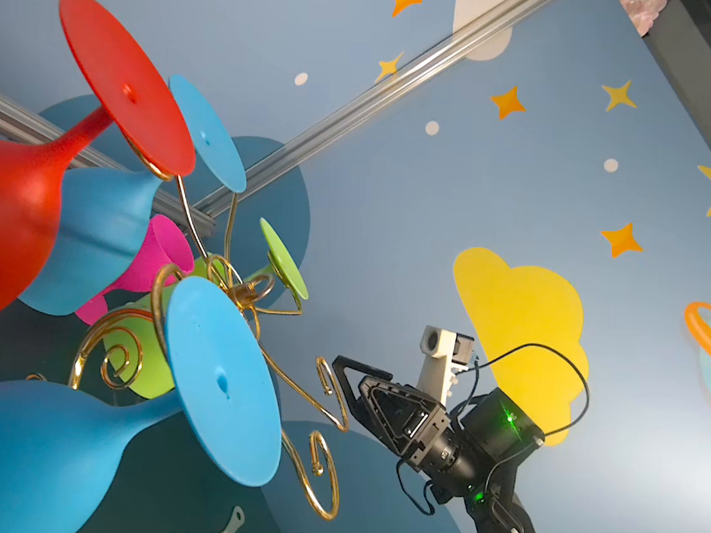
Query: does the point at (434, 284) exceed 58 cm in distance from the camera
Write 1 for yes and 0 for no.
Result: 1
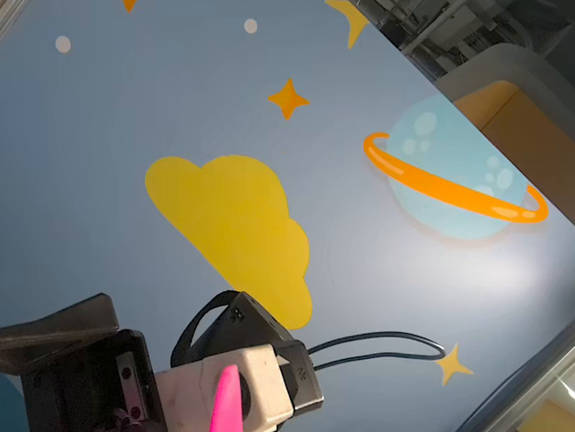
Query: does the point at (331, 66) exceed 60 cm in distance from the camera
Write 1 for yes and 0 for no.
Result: 1
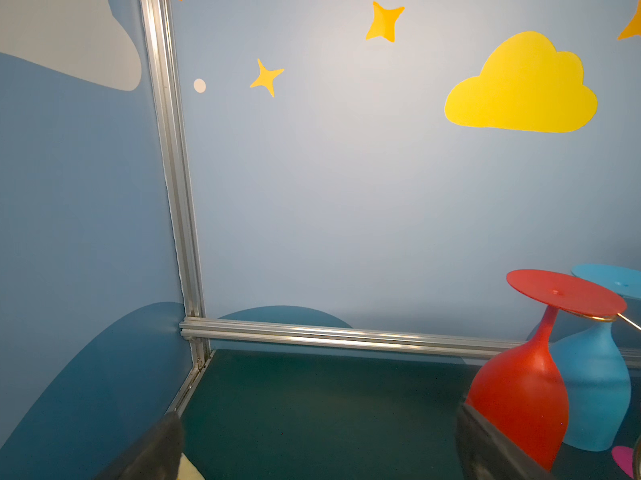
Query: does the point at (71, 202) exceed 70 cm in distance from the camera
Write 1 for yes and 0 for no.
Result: 0
